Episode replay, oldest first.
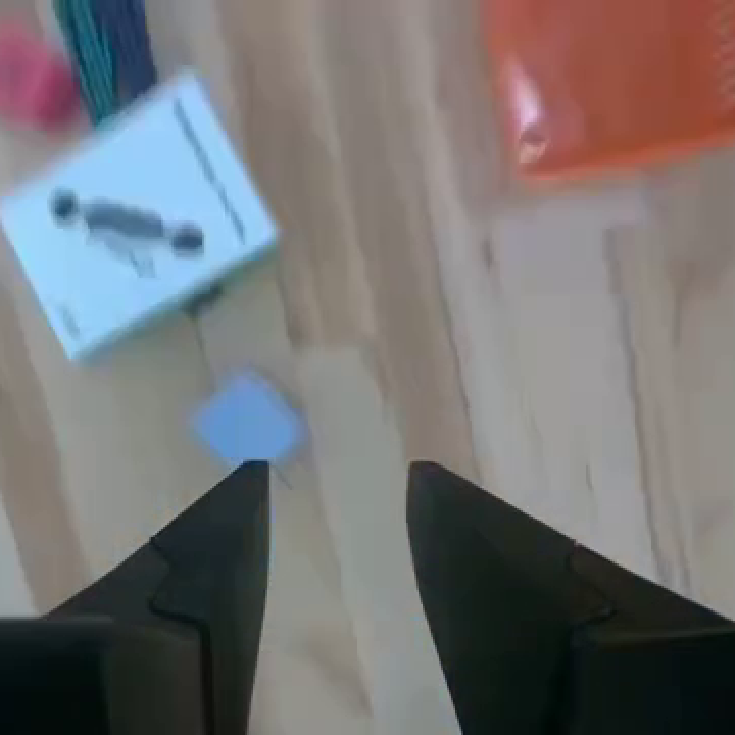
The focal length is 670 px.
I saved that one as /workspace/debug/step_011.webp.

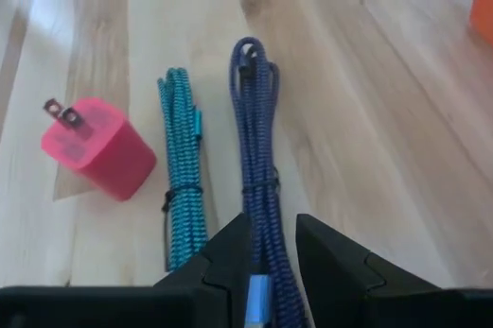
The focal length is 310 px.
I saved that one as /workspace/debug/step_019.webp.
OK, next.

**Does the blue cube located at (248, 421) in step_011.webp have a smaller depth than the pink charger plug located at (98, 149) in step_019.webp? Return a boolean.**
False

